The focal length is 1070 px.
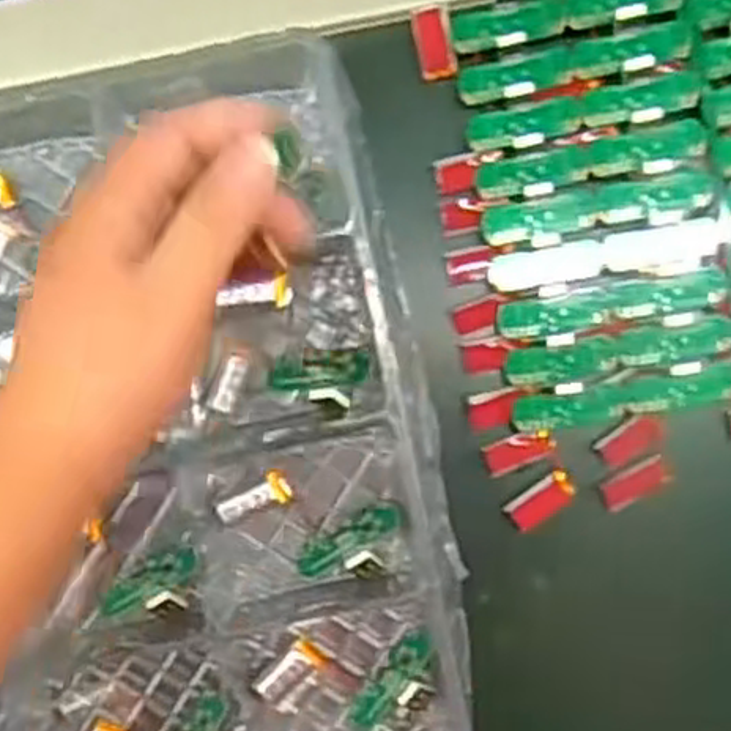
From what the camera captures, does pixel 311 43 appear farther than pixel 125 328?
Yes

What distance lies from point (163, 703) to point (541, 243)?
0.261 meters

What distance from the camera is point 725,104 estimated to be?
0.471 metres

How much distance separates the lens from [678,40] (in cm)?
47.0

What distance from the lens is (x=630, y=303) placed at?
0.471 m

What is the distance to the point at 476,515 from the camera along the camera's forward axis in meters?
0.490

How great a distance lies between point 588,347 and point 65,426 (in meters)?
0.255

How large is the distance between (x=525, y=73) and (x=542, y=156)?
38 mm

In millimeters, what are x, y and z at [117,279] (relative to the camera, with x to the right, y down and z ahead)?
(-70, -24, 302)

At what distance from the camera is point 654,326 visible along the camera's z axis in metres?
0.471

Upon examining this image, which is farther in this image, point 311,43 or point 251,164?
point 311,43

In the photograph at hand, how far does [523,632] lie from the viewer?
0.493m

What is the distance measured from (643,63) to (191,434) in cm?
24.3

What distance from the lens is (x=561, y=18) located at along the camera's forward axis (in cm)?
47.6

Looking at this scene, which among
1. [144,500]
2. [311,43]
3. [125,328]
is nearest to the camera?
[125,328]

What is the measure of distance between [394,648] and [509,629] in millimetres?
67

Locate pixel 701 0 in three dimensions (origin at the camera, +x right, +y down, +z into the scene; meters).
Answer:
(0.143, -0.154, 0.476)

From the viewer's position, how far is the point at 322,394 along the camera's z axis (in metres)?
0.446

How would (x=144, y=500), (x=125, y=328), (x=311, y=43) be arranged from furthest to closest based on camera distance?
(x=144, y=500) → (x=311, y=43) → (x=125, y=328)

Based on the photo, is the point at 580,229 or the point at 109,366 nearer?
the point at 109,366

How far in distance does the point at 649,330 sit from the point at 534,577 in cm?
12.3

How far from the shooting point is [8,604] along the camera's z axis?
298 mm

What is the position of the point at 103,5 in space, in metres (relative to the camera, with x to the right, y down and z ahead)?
(-0.126, -0.172, 0.529)
